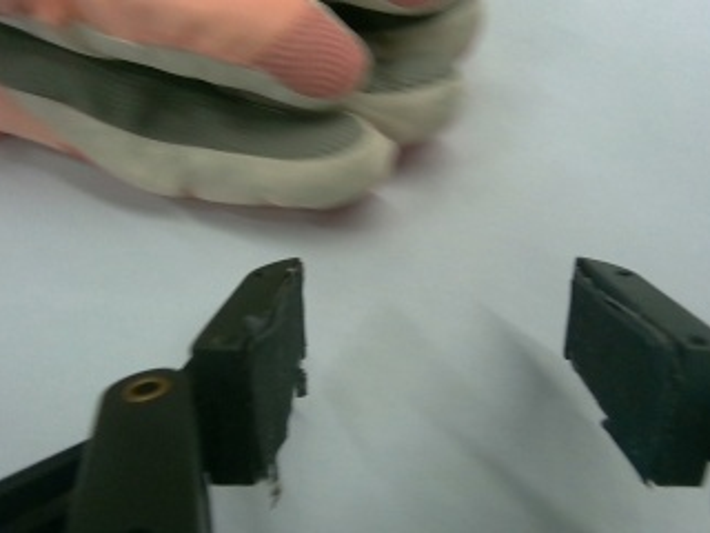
Q: Which of the surface at (615,405) and the surface at (540,369) is the camera farther from?
A: the surface at (540,369)
Q: Estimate depth: the surface at (478,41). In m, please.
A: 0.186 m
Q: Which has the larger distance to the camera, the surface at (558,498) or the surface at (515,323)?
A: the surface at (515,323)
Q: Is the surface at (367,356) more in the foreground than the surface at (631,438)? (Y/N)
A: N
Q: how far away is the surface at (540,369) from the surface at (478,41)
In m, please.
A: 0.133 m
